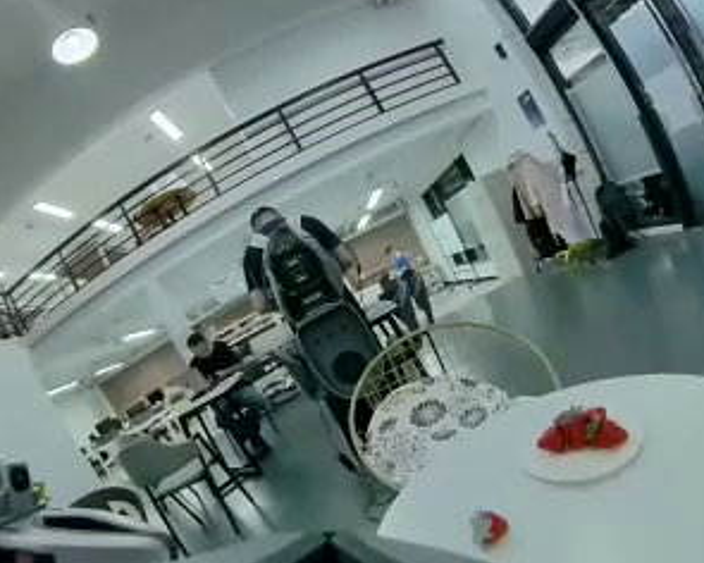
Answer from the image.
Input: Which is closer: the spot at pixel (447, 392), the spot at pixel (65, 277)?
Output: spot at pixel (447, 392)
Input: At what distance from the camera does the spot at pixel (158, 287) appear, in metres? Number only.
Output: 4.67
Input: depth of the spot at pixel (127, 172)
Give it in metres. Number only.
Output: 4.84
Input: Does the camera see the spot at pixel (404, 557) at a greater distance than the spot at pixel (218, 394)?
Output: No.
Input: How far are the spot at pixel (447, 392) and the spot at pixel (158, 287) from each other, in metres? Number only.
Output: 4.73
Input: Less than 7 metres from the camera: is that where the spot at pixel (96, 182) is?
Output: Yes.
